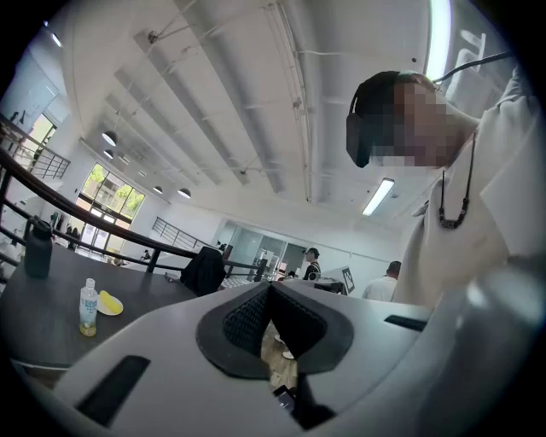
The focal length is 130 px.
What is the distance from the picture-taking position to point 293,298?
0.078 meters

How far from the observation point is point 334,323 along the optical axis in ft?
0.167

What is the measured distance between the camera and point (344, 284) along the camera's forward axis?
244mm

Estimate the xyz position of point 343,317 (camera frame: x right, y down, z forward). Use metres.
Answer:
(0.037, 0.051, 0.053)

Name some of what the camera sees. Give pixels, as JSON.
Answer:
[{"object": "desk", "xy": [51, 320]}, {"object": "clear bottle", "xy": [88, 308]}, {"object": "high white ceiling", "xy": [223, 112]}, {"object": "dark flask", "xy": [38, 250]}]

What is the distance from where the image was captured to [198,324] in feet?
0.159

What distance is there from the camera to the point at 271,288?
96mm

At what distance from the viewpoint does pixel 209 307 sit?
0.201 ft

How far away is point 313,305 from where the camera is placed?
0.066 meters

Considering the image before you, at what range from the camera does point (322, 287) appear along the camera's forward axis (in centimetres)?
23.7
